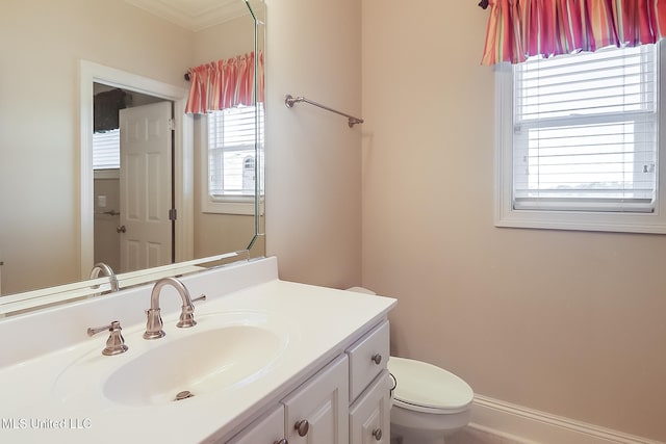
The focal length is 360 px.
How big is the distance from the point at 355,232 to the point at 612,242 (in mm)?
1186

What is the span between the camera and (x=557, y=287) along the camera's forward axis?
64.9 inches

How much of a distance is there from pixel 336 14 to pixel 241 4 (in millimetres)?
644

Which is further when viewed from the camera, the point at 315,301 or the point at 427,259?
the point at 427,259

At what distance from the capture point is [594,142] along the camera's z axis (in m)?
1.58

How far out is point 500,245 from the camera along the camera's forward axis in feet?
5.75

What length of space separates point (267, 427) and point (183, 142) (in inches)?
36.4

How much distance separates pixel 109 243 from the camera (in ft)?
3.15

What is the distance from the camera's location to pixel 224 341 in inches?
38.8

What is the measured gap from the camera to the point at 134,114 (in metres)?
1.01

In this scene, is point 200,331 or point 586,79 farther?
point 586,79

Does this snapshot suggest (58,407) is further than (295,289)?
No

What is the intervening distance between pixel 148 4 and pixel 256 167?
2.05ft

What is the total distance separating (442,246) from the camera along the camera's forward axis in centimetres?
189

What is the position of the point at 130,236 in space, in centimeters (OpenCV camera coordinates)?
(-56, 4, 101)

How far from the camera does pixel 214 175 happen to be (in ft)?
4.35

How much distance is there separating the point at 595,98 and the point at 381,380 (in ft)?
4.92

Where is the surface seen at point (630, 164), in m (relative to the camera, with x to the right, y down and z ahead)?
(1.25, -0.24, 1.51)

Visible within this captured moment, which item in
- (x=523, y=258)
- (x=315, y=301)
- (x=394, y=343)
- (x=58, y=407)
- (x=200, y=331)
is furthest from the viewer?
(x=394, y=343)

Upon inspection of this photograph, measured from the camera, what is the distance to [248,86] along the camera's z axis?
1405 mm

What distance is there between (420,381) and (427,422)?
0.21 m

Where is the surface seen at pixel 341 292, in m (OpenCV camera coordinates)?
(0.03, 0.25, 1.28)

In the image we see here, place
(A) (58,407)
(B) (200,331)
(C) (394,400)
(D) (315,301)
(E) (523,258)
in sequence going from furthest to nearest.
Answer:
(E) (523,258) → (C) (394,400) → (D) (315,301) → (B) (200,331) → (A) (58,407)
